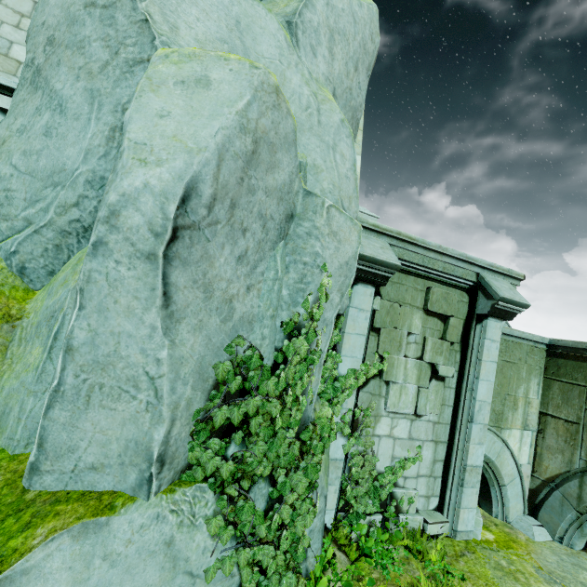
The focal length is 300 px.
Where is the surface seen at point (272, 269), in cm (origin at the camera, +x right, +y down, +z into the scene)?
(-24, -27, 336)

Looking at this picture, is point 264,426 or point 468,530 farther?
point 468,530

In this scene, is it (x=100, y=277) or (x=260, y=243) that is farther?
(x=260, y=243)

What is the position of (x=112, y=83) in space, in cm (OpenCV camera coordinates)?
(-209, -242, 344)

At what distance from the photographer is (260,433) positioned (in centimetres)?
294

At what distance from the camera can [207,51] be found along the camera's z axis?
2845mm

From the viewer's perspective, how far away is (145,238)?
7.54 ft

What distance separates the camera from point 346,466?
19.4 ft

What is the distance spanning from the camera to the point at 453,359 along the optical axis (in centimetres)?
685

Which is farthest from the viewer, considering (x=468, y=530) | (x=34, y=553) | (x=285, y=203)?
(x=468, y=530)

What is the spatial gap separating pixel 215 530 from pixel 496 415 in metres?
7.78

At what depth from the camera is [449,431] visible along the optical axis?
266 inches

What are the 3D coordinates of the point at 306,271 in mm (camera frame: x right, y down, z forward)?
(153, -261, 3498)

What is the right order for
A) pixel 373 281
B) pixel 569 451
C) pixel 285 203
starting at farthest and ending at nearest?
1. pixel 569 451
2. pixel 373 281
3. pixel 285 203

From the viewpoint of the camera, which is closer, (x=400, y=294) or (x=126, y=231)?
(x=126, y=231)

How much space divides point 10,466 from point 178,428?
1.59 metres

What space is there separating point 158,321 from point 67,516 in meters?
1.65

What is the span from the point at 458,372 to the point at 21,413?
7621 mm

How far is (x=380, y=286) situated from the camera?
5.78m

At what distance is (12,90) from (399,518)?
976 centimetres

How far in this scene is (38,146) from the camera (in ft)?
11.8

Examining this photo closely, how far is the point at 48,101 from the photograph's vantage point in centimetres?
364

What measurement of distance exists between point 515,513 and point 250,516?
8456 mm
